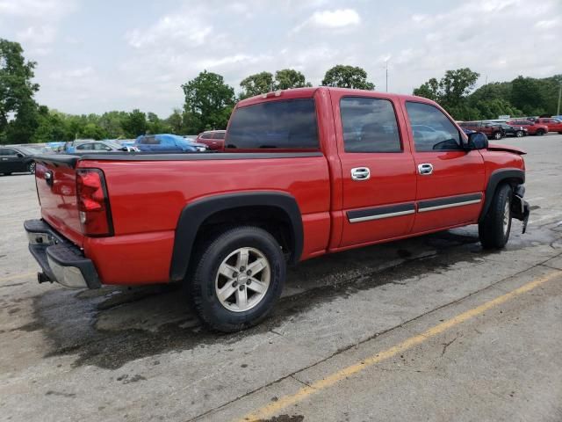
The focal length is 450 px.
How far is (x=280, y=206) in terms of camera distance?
133 inches

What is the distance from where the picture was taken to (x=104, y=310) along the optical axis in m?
3.87

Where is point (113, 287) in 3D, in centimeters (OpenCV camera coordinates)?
(-164, 75, 443)

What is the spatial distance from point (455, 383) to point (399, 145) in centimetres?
231

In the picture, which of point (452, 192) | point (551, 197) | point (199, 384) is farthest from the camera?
point (551, 197)

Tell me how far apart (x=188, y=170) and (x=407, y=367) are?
1.88 metres

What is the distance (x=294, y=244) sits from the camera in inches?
140

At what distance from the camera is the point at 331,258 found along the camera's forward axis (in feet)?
17.2

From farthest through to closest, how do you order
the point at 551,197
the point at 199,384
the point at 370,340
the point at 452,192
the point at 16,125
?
1. the point at 16,125
2. the point at 551,197
3. the point at 452,192
4. the point at 370,340
5. the point at 199,384

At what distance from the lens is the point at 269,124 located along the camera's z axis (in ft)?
14.2

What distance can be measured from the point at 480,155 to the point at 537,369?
284cm

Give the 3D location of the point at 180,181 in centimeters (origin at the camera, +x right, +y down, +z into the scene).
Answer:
(-65, -19, 292)

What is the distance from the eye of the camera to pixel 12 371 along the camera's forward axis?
288cm

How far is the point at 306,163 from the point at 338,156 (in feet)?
1.13

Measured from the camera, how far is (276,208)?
3.42 meters

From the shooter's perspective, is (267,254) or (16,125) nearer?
(267,254)

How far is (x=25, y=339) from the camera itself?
132 inches

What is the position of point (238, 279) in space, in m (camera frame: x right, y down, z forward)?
(-0.31, 0.50, 3.34)

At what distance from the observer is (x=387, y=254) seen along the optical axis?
17.6 ft

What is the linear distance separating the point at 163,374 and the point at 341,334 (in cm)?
128

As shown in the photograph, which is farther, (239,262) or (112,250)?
(239,262)

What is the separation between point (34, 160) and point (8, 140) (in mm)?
60872

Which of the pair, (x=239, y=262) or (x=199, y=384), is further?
(x=239, y=262)
